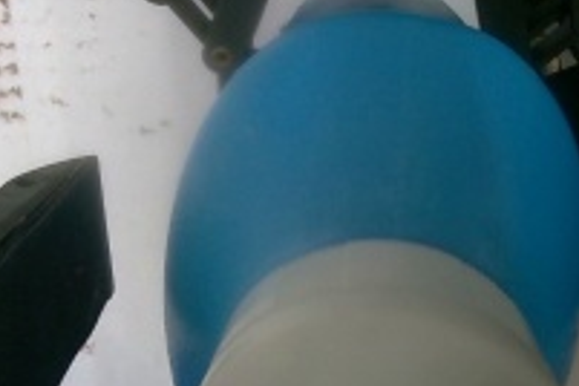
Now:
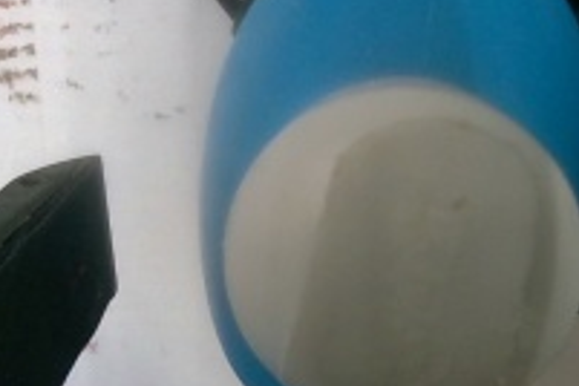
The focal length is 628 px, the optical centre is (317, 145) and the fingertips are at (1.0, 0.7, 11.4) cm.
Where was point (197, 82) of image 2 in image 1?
[179, 97]
